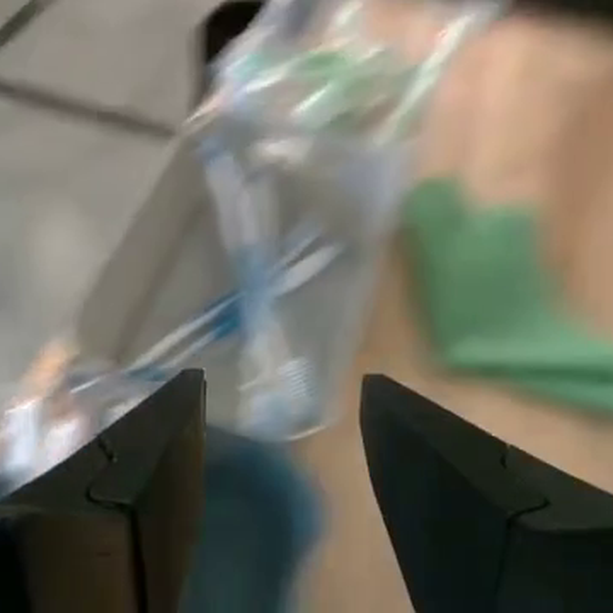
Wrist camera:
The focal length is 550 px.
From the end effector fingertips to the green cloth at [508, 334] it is 28.6 cm.
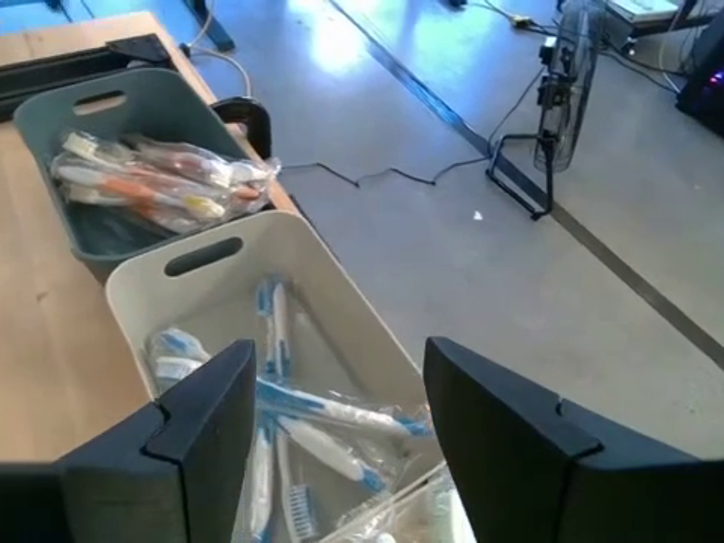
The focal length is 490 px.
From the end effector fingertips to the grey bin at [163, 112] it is 40.1 cm.
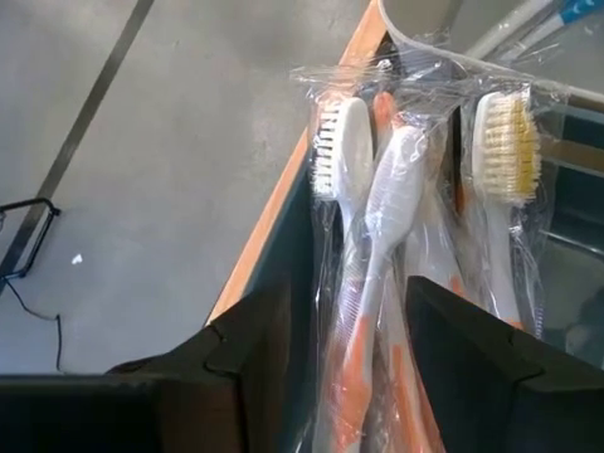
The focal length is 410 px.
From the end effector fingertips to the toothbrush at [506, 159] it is 5.5 cm.
